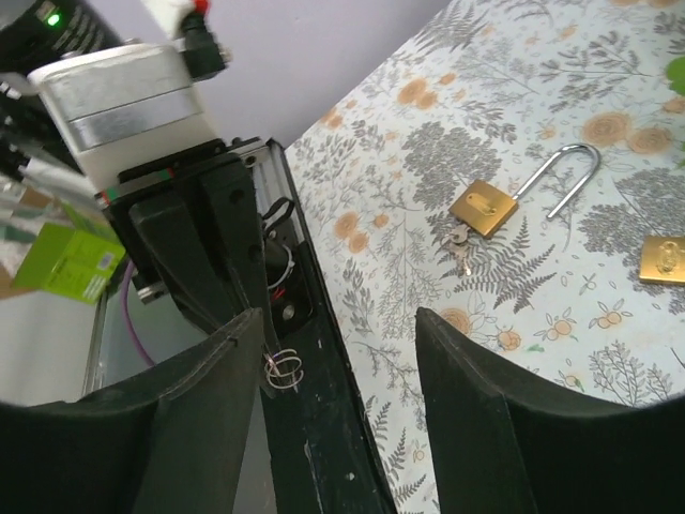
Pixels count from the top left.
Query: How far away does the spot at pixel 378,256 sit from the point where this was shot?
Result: The distance from the camera to the spot at pixel 378,256 is 498 mm.
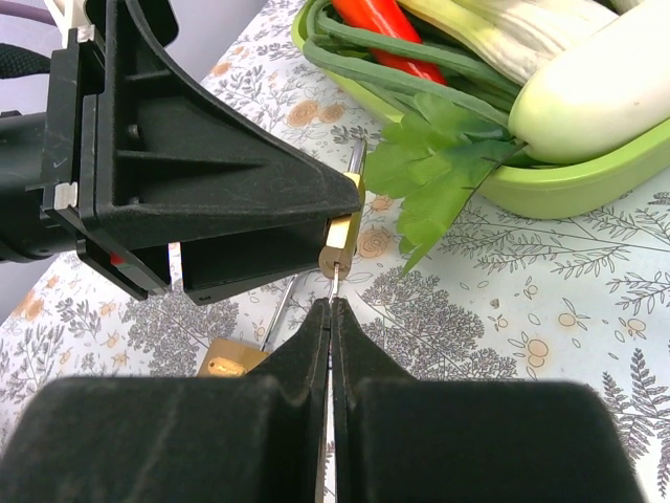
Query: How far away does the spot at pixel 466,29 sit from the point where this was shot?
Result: The distance from the camera to the spot at pixel 466,29 is 302 mm.
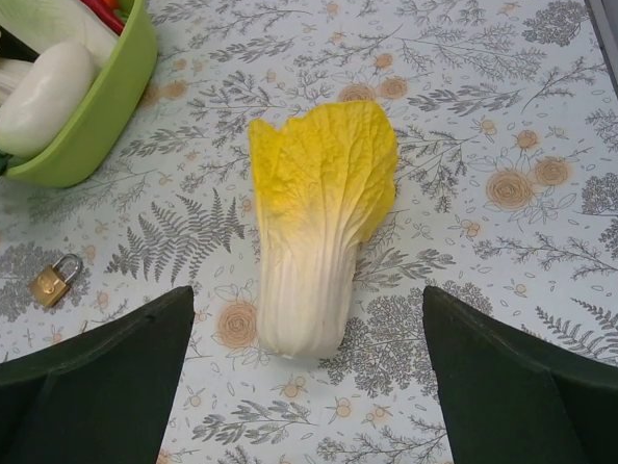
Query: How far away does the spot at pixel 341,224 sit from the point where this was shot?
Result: The distance from the camera to the spot at pixel 341,224 is 313 mm.
